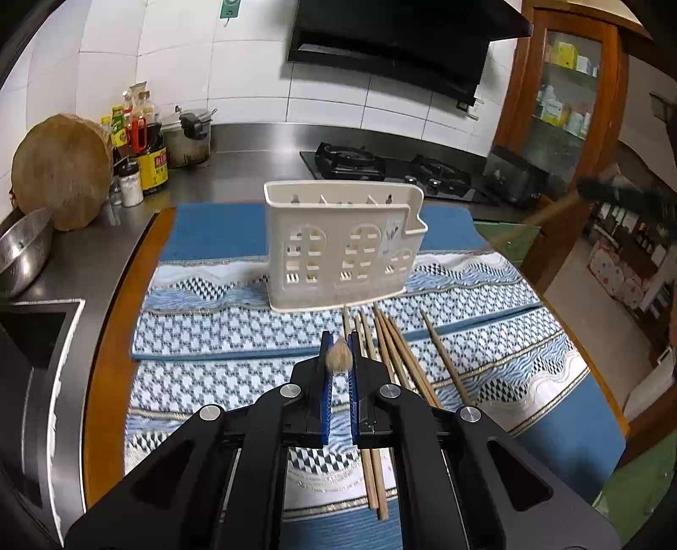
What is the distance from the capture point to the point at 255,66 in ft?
2.35

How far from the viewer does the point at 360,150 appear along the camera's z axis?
2.967 ft

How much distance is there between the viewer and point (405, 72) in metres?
0.83

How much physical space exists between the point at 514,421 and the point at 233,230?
512 millimetres

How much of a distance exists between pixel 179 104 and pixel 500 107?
1620mm

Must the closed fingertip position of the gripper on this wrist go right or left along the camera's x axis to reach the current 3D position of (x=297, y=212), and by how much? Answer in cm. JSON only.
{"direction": "left", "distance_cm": 4.0}

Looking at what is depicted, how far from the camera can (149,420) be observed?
173 mm

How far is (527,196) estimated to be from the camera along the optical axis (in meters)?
0.94

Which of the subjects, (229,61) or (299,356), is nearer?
(299,356)

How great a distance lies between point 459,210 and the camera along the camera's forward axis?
0.61 metres

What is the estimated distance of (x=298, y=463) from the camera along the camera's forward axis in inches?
7.19

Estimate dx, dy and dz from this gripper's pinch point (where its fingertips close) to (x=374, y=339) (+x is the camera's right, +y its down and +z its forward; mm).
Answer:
(40, 43, 173)

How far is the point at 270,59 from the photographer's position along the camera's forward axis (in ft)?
2.35

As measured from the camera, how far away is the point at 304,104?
88.7cm

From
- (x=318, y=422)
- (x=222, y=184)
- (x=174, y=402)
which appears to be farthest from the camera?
(x=222, y=184)

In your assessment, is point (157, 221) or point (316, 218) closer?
point (316, 218)

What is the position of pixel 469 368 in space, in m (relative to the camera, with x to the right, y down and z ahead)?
(0.163, 0.121, 0.288)

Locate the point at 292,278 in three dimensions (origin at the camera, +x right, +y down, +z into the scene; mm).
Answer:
(-54, 6, 284)

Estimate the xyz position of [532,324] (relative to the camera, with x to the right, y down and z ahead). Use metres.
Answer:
(0.334, 0.090, 0.361)

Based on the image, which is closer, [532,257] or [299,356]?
[299,356]

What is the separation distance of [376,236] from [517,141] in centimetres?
145.0

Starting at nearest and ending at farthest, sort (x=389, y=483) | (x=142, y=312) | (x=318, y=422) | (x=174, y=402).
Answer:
(x=318, y=422) < (x=389, y=483) < (x=174, y=402) < (x=142, y=312)

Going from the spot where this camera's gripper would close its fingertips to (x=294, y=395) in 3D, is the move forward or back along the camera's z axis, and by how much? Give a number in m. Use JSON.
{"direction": "back", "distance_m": 0.059}

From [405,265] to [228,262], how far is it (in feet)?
0.84

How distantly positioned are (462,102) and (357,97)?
0.53m

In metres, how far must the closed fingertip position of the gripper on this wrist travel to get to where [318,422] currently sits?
0.07

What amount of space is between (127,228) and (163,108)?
0.65 meters
